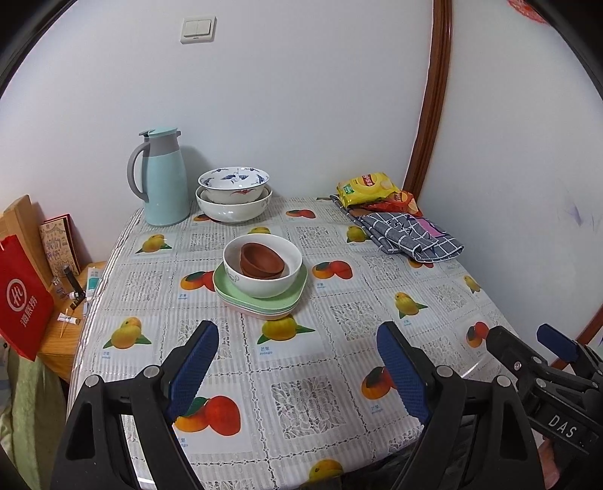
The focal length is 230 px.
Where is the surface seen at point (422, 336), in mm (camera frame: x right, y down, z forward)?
(219, 129, 350)

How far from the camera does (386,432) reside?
0.726 ft

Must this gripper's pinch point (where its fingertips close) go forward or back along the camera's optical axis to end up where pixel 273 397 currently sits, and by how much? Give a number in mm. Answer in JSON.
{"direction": "forward", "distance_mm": 121}

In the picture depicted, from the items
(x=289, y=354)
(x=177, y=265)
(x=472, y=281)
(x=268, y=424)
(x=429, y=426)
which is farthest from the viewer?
(x=472, y=281)

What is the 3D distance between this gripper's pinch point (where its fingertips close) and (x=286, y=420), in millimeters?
183

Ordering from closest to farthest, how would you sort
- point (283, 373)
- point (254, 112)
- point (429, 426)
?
point (429, 426)
point (283, 373)
point (254, 112)

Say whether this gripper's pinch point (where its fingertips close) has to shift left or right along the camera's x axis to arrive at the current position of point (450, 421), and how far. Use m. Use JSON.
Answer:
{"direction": "right", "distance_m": 0.048}

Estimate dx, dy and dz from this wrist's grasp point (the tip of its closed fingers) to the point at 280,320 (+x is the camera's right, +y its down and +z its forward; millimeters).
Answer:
(-26, 54, 220)

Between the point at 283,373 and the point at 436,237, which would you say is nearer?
the point at 283,373

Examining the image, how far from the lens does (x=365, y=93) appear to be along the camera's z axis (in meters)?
0.576

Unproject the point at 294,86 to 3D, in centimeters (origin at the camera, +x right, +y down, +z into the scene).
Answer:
(-1.0, -49.9, 51.9)

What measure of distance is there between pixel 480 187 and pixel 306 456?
31.86 inches

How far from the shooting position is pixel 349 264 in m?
0.478

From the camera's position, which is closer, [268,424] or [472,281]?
[268,424]

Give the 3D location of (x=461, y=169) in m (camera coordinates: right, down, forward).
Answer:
(0.559, -0.319, 0.598)

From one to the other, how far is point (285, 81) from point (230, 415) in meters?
0.744

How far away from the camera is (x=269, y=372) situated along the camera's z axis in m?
0.279

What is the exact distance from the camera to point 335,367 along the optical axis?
29.6 centimetres

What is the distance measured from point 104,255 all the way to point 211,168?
0.503 m

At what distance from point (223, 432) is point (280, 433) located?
66mm

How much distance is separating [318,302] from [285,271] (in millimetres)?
78

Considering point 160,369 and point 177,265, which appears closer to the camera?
point 160,369

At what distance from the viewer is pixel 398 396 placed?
26.4cm

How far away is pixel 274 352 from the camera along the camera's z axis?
0.301 meters

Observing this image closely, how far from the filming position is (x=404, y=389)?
0.262 ft

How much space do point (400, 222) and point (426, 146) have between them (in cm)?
41.2

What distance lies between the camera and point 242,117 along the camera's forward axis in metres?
0.538
